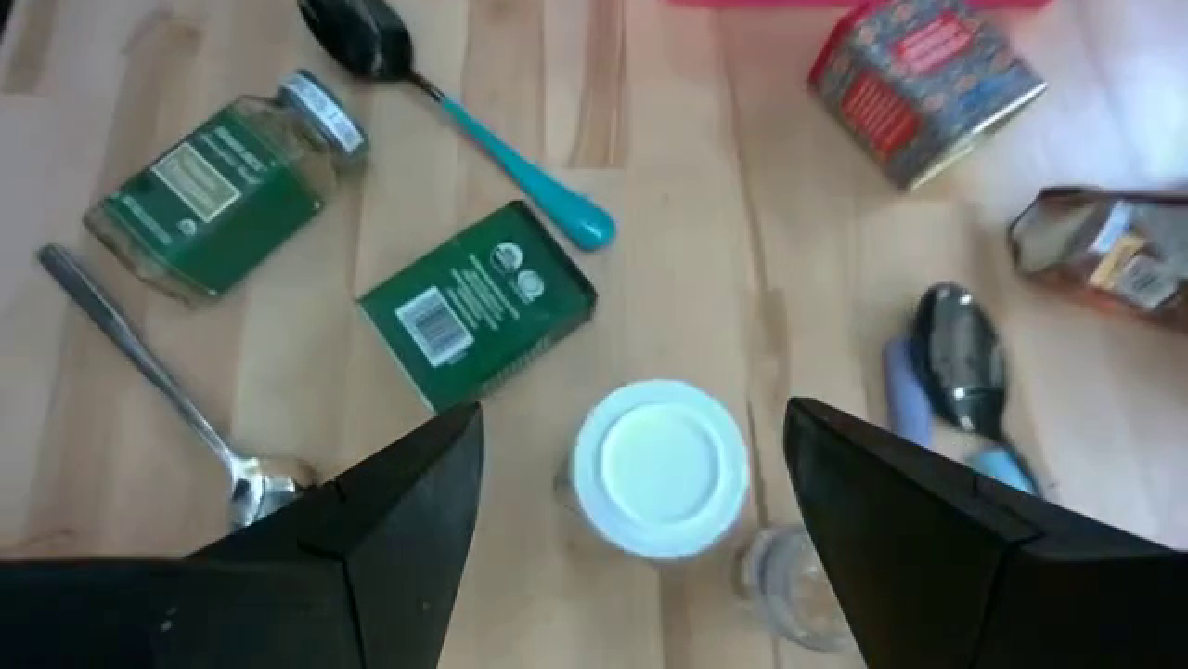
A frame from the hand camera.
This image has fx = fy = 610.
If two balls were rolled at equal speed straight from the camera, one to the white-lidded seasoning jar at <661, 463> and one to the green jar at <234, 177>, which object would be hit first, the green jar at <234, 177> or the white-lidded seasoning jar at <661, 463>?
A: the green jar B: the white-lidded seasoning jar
B: the white-lidded seasoning jar
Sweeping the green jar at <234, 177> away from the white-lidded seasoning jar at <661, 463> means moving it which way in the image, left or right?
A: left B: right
A: left
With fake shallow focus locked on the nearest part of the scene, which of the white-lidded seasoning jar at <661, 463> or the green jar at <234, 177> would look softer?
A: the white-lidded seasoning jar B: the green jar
B: the green jar
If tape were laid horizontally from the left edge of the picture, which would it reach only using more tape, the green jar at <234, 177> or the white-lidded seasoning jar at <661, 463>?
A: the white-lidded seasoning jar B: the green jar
A: the white-lidded seasoning jar
